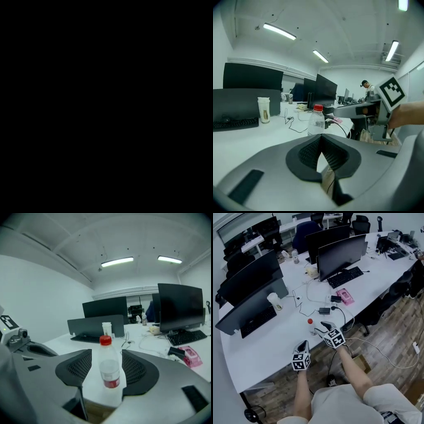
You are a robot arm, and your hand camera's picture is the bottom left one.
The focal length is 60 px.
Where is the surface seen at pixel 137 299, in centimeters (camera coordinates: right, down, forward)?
(161.5, -94.3, 283.3)

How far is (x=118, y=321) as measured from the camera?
633 mm

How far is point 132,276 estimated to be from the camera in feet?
8.668

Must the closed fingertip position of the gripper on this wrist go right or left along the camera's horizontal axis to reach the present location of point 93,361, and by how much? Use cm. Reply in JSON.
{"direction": "left", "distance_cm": 7.5}

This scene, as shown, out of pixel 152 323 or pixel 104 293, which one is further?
pixel 104 293

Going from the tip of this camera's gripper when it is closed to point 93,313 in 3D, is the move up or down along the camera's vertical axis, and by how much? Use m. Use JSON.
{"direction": "up", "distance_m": 0.127}

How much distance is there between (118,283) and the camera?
2899 millimetres

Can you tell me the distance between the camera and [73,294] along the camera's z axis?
81.14 inches

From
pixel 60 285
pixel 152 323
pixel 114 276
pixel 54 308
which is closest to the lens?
pixel 152 323

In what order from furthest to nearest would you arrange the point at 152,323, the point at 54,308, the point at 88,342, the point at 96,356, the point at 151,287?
the point at 151,287 → the point at 54,308 → the point at 152,323 → the point at 88,342 → the point at 96,356

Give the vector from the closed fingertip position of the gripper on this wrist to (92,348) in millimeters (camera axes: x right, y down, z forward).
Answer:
(-115, 208, 404)

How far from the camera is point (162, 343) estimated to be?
14.91 inches

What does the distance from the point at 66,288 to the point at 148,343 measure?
245.6 cm

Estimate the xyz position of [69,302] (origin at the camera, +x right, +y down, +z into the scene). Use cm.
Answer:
(-119.2, -53.6, 187.5)

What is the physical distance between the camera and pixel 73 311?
202.0 cm

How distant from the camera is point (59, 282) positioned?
1.512 metres

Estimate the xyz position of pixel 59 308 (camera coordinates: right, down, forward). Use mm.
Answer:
(-1298, -272, 1535)

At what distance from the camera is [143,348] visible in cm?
39.8

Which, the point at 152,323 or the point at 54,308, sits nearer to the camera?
the point at 152,323

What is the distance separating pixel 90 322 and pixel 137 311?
2545mm

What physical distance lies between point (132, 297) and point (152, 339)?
2.870m

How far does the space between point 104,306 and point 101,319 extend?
180 mm

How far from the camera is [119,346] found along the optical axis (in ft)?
1.602

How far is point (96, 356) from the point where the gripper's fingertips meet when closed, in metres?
0.362

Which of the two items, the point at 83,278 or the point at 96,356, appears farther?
the point at 83,278

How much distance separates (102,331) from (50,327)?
1.426 meters

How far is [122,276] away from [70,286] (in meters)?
2.500
